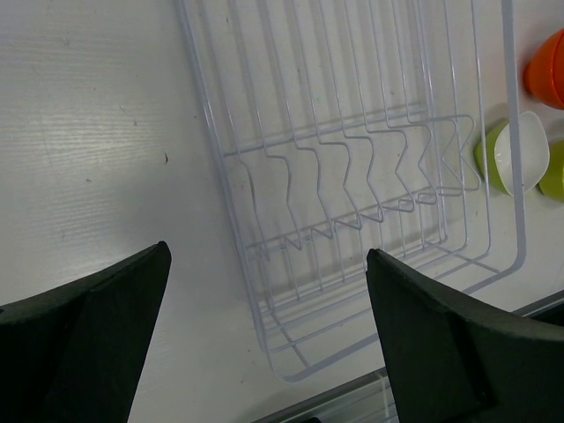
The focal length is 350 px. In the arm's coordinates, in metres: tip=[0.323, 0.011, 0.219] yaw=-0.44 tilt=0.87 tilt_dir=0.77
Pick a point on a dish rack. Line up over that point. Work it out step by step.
Dish rack: pixel (345, 106)
Spot straight below the gripper: (193, 214)
Gap right in the picture ≈ 0.170 m
Gap up in the picture ≈ 0.122 m
Picture right, in the arm's axes = (cos(yaw), sin(yaw)) = (cos(-0.44), sin(-0.44)) = (0.905, -0.426)
Picture up, in the arm's axes = (-sin(yaw), cos(yaw)) = (0.426, 0.905)
Move = gap right × picture right + gap up × picture up = 0.170 × (0.905, -0.426) + 0.122 × (0.426, 0.905) = (0.206, 0.038) m
New position = tip + move = (0.323, 0.011) + (0.206, 0.038) = (0.529, 0.049) m
Distance to move = √(0.206² + 0.038²) = 0.209 m
Lined up to begin with (within 0.02 m)? 0.209 ≥ 0.02, so no
